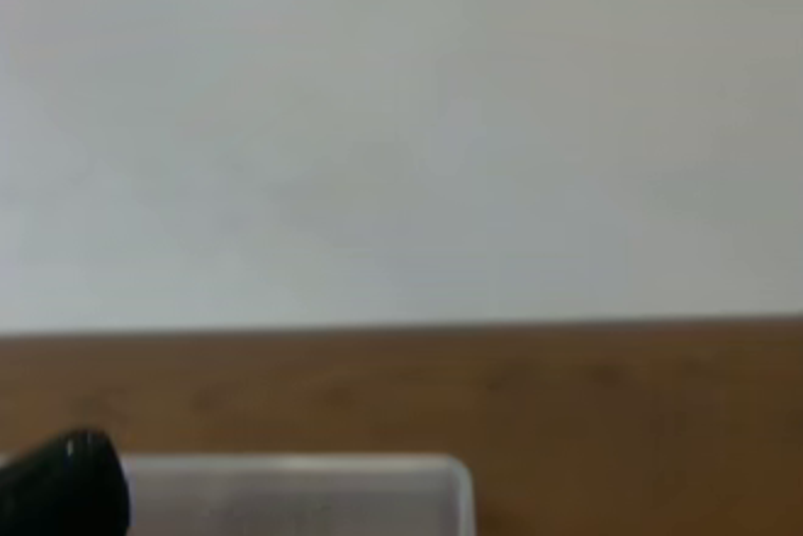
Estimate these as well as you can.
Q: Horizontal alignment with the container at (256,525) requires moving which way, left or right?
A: left
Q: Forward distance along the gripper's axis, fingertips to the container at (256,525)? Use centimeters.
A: 25.4cm
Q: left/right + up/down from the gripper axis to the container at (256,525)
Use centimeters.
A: left: 12.7cm / down: 27.8cm
